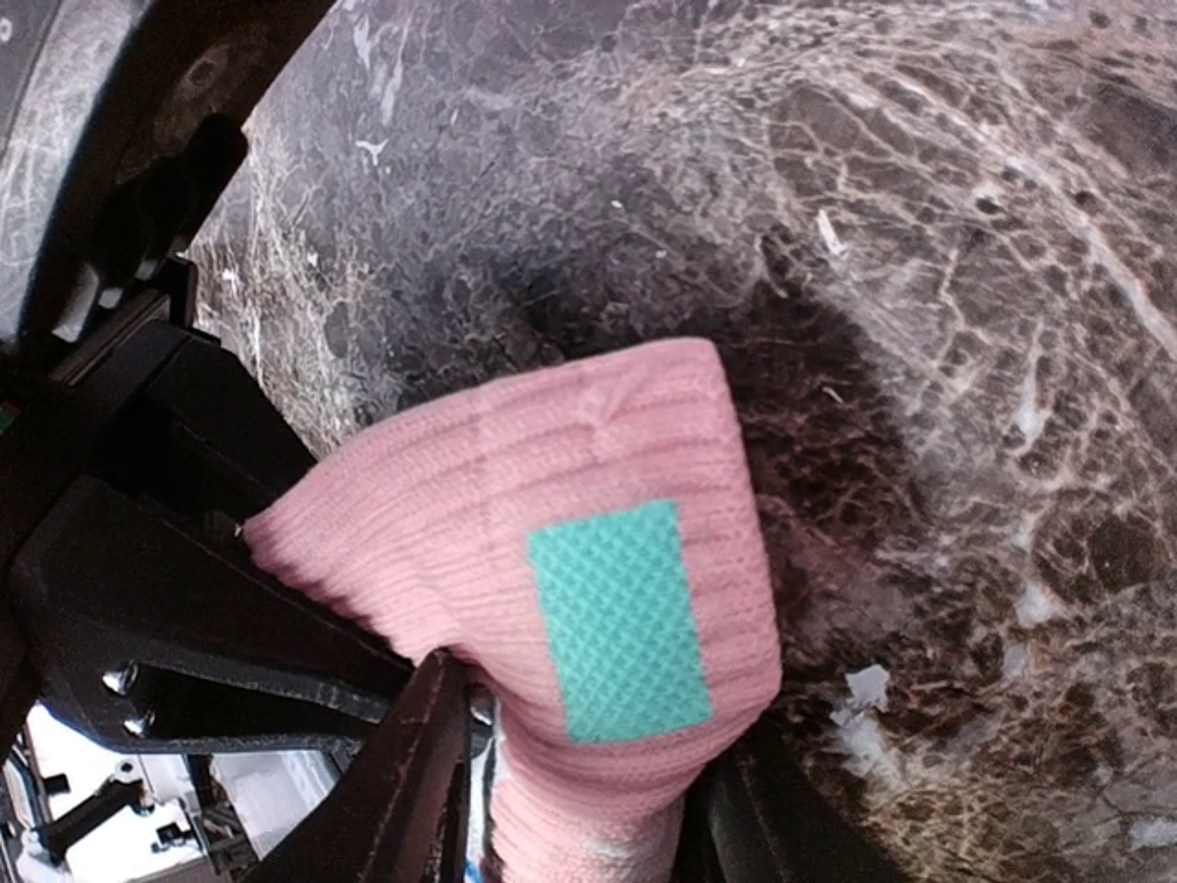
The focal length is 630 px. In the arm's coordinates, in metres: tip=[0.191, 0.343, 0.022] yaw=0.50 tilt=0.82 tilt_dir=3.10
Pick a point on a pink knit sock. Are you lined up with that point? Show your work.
Pink knit sock: pixel (554, 525)
Where the gripper would land, going straight down: (578, 667)
Gap right in the picture ~ 0.009 m, ignoring height (the point only appears left of the landing spot because of the viewpoint)
Gap up in the picture ~ 0.026 m
Picture right, in the arm's axes = (cos(yaw), sin(yaw)) = (cos(0.50), sin(0.50)) = (0.878, 0.479)
Picture up, in the arm's axes = (-sin(yaw), cos(yaw)) = (-0.479, 0.878)
Move = gap right * picture right + gap up * picture up = 0.009 * (0.878, 0.479) + 0.026 * (-0.479, 0.878) = (-0.005, 0.027) m
Goal = tip + move = (0.191, 0.343) + (-0.005, 0.027) = (0.186, 0.370) m
Distance to move = sqrt((-0.005)**2 + 0.027**2) = 0.027 m
Lined up (within 0.02 m)? 0.027 >= 0.02, so no
